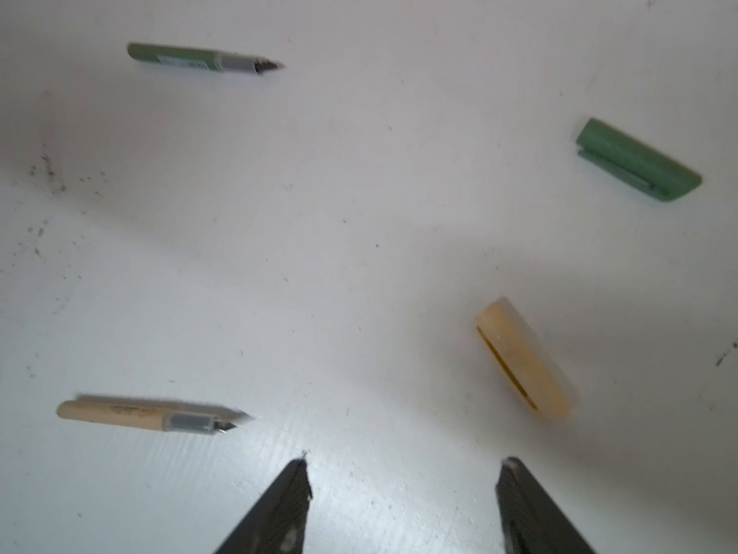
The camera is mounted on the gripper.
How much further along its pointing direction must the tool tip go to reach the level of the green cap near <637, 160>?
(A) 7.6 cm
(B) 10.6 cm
(B) 10.6 cm
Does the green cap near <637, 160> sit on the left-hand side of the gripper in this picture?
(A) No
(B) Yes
(A) No
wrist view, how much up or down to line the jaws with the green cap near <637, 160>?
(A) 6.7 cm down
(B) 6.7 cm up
(B) 6.7 cm up
